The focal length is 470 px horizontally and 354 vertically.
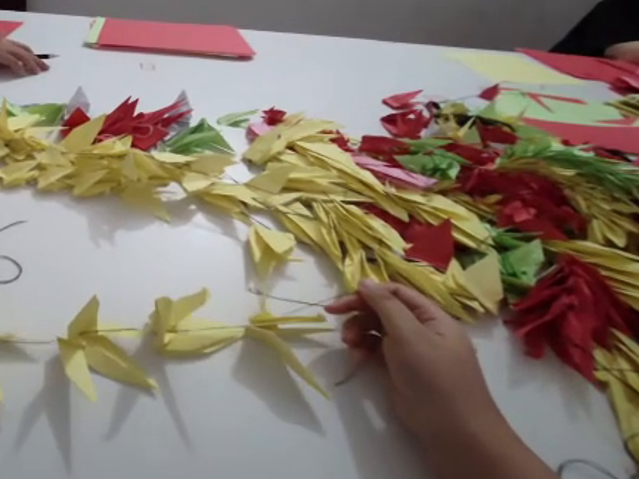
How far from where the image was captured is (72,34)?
0.766 meters

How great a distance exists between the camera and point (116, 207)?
0.441 metres

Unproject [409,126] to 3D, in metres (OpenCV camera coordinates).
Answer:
(0.129, -0.213, 0.758)

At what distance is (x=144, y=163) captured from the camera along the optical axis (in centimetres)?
42.0

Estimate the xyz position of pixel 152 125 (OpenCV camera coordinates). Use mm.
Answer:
(-178, -168, 527)

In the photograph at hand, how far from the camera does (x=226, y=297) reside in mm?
404

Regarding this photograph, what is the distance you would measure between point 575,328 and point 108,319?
13.46 inches

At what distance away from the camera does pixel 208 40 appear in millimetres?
884

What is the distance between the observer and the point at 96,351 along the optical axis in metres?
0.324

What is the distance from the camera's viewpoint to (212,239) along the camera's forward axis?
460mm

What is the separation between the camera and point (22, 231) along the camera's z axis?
0.377m

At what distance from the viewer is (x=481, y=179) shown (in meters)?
0.618

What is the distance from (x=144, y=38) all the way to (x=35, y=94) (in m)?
0.378

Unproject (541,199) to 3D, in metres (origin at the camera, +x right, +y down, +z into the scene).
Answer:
(0.203, -0.063, 0.605)

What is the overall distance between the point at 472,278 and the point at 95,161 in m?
0.349

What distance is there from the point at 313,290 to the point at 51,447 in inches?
9.55
